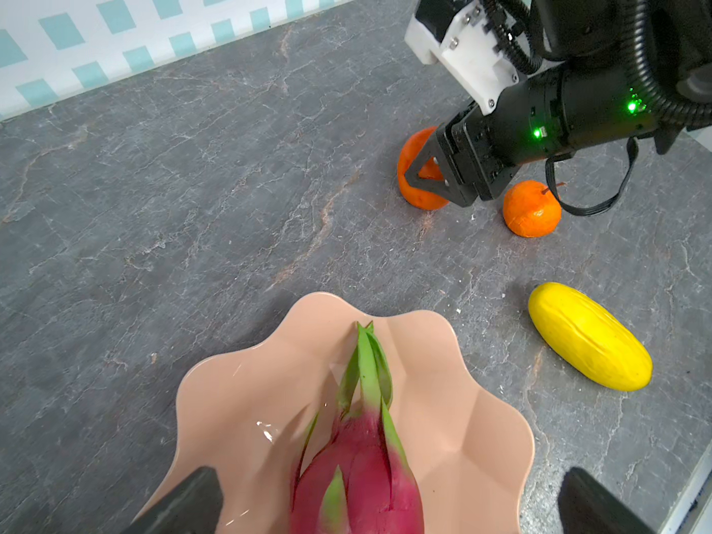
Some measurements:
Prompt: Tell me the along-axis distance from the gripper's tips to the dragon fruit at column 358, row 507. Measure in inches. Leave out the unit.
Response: 2.3

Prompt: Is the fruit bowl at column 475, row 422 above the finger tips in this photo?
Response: yes

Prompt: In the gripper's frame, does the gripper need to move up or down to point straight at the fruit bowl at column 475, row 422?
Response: down

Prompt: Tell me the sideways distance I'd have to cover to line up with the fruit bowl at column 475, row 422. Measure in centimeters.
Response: right 6.9

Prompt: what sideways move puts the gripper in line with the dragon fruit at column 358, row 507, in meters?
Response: left 0.015

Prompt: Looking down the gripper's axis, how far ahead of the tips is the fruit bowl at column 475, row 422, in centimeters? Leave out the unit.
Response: 12.9

